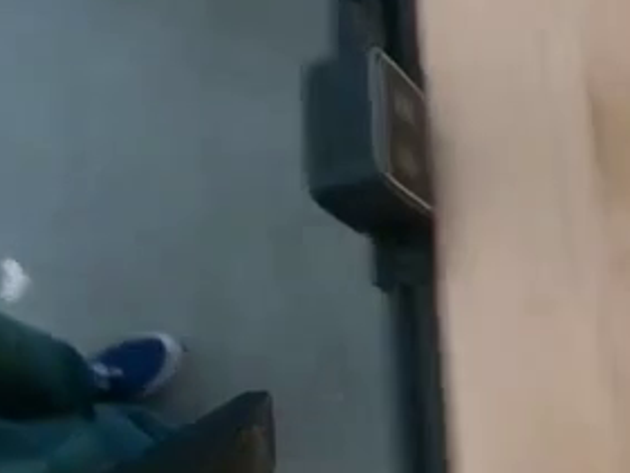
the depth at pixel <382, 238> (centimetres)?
25 cm
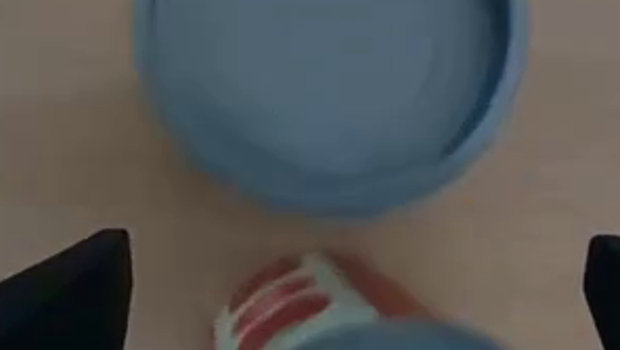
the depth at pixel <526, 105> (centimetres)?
18 cm
